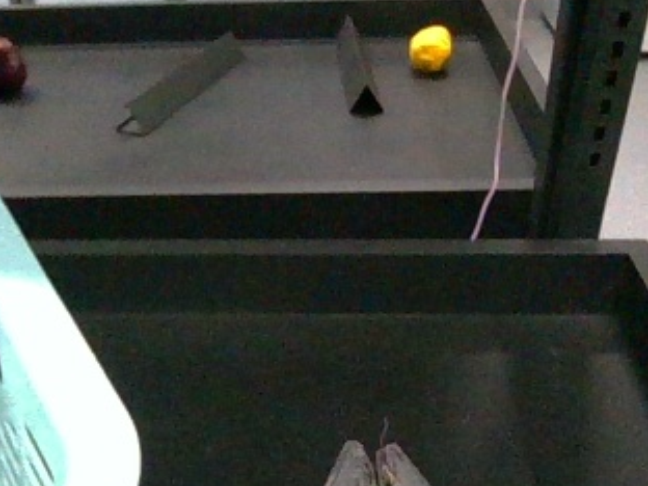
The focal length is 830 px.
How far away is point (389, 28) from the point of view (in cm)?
150.3

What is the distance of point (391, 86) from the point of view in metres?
1.313

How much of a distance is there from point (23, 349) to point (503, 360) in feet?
1.924

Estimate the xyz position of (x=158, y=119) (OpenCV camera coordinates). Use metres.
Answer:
(-0.240, -0.178, 1.205)

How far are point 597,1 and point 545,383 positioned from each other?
32.3 centimetres

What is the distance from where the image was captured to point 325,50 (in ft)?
4.812

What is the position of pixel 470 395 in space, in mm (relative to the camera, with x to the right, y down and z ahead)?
(125, 132, 708)

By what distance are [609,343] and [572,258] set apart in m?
0.086

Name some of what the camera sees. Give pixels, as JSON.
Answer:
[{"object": "black bin", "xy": [262, 381]}]

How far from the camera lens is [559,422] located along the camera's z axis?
678mm

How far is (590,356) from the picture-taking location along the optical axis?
75.1 cm

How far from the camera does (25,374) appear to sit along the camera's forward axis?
0.713 ft

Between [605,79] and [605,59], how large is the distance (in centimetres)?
1.9

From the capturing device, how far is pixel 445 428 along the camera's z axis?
67.4cm

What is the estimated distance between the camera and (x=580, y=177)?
775mm
